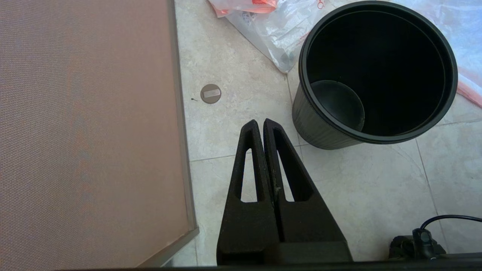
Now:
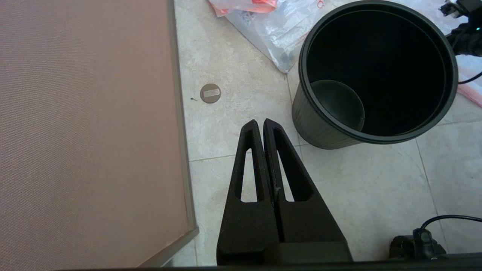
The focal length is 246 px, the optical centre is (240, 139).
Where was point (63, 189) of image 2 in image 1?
[65, 188]
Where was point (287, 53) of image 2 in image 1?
[288, 54]
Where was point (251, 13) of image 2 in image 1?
[252, 14]
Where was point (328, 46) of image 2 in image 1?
[328, 46]
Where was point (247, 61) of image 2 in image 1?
[247, 61]
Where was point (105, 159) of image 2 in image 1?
[106, 158]
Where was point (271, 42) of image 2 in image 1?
[271, 42]
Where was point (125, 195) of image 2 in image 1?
[126, 194]
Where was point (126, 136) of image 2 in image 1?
[127, 136]
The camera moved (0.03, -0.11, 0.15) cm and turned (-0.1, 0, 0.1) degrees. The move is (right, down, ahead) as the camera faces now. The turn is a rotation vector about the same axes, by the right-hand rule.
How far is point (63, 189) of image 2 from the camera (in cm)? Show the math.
Match in image 1: (65, 188)
Lens distortion: small
Without the rotation = (65, 188) rotated by (0.1, 0, -0.1) degrees = (65, 188)
Disparity in x = 65 − 63 = 2 px, too small to triangulate
Depth by eye ≈ 24.0 cm
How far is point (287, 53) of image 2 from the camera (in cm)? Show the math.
Match in image 1: (288, 54)
Lens distortion: small
Without the rotation = (288, 54) rotated by (0.1, 0, -0.1) degrees = (288, 53)
Disparity in x = 288 − 287 = 1 px, too small to triangulate
Depth by eye ≈ 67.0 cm
